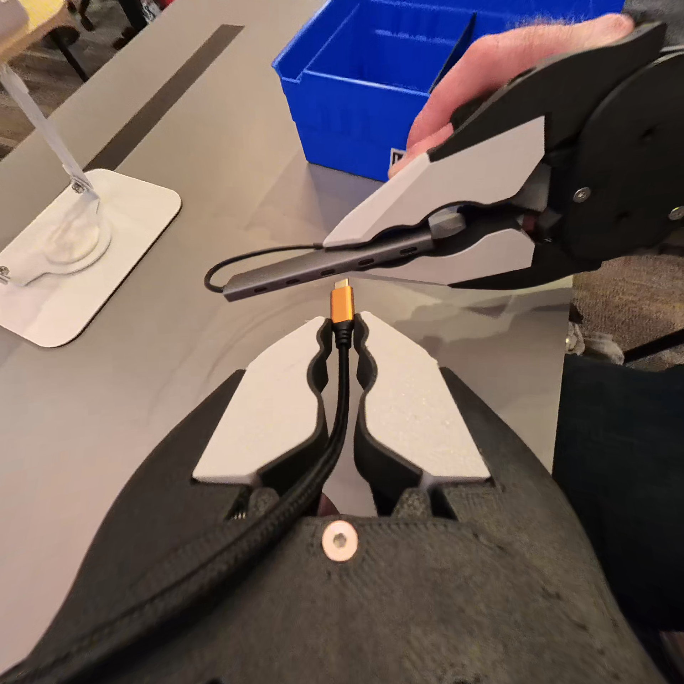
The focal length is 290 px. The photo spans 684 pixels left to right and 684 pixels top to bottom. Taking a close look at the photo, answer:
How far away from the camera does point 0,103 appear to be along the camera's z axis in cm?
176.3

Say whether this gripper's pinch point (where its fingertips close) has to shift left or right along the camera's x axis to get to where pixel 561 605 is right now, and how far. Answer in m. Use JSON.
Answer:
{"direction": "right", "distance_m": 0.032}

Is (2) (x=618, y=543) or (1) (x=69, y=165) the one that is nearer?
(2) (x=618, y=543)

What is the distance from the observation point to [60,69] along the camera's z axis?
6.115 ft

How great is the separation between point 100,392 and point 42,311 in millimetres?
127

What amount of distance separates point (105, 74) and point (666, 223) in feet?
2.49

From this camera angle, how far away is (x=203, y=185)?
0.37m

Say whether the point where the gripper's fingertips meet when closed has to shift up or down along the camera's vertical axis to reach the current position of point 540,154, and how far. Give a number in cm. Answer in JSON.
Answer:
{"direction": "up", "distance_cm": 6.3}

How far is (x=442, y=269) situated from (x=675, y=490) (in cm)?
28.7

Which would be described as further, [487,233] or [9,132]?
[9,132]

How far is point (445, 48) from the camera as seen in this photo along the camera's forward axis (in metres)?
0.36

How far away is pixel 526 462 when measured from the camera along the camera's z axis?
6.6 cm

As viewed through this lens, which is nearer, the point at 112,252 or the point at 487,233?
the point at 487,233

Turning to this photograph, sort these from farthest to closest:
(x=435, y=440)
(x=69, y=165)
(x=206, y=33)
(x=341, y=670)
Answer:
(x=206, y=33) > (x=69, y=165) > (x=435, y=440) > (x=341, y=670)

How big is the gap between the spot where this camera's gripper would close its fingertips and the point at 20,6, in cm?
34.2

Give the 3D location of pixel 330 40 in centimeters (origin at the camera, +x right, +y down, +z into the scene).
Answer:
(-1.3, -34.2, 32.5)

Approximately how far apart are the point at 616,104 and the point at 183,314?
330mm

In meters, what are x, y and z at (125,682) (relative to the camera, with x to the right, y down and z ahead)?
(-0.027, 0.043, 0.036)

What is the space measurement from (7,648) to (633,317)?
1487 millimetres

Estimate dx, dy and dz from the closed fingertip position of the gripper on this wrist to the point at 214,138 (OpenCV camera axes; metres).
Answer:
(-0.177, -0.273, 0.257)

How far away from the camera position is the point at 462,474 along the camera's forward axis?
6.3cm

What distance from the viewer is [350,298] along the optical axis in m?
0.14

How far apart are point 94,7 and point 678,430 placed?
3.88m

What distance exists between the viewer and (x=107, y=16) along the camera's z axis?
2.09 meters

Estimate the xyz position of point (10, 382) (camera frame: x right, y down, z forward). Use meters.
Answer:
(-0.326, 0.040, 0.283)

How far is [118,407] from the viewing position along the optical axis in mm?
266

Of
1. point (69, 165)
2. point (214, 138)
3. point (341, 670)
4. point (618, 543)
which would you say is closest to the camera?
point (341, 670)
